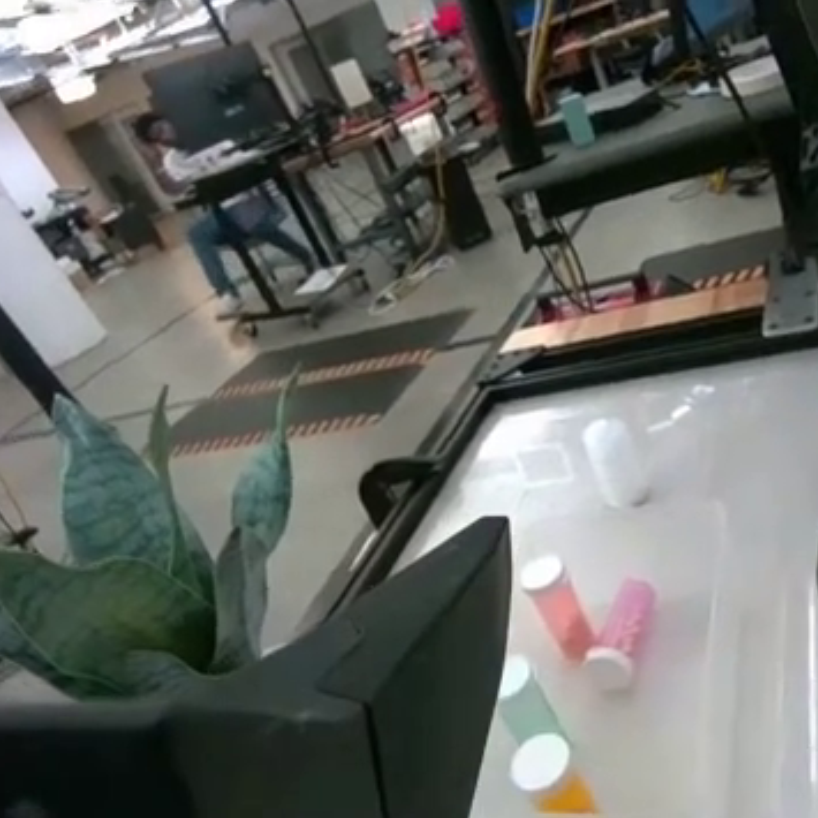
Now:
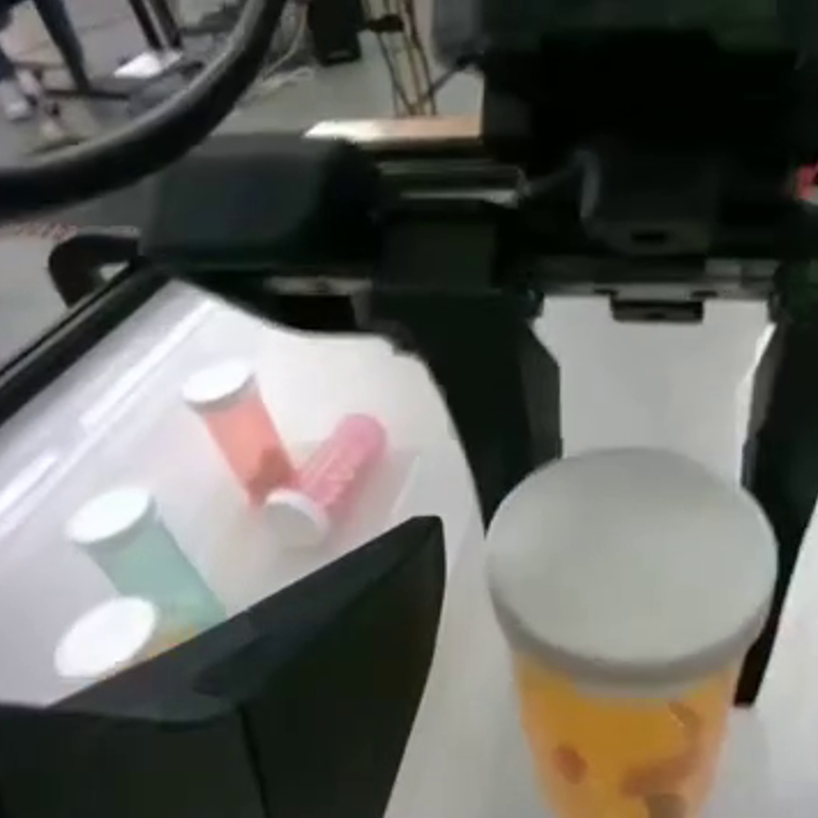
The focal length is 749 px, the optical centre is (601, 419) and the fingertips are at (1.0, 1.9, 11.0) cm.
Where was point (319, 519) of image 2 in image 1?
[626, 665]
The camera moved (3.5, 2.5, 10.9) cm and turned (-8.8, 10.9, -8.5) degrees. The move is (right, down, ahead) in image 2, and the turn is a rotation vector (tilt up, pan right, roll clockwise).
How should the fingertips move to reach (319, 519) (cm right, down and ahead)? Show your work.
Match in image 1: (626, 665)
Lens distortion: small
Without the rotation = (626, 665) rotated by (8.8, -10.9, 8.5) degrees = (457, 536)
Shift in x = 457 - 319 = 138 px
Pixels from centre = 457 - 601 = -144 px
Depth = (focal length × move right - pixels from centre × move ahead) / shift = (749 × 3.5 - (-144) × 10.9) / 138 = (2621.5 - (-1569.6)) / 138 = 4191.1 / 138 = 30.4 cm
Right of the camera = (x - centre x) × depth / focal length = (319 - 601) × 30.4 / 749 = -11.4 cm
Down from the camera = (y - centre y) × depth / focal length = (519 - 419) × 30.4 / 749 = 4.1 cm
From the fingertips = (right, down, depth) - fingertips = (-11.4, 4.1, 30.4) - (1.0, 1.9, 11.0) = (-12.4, 2.2, 19.4) cm
Is that point where the fingertips would close? no
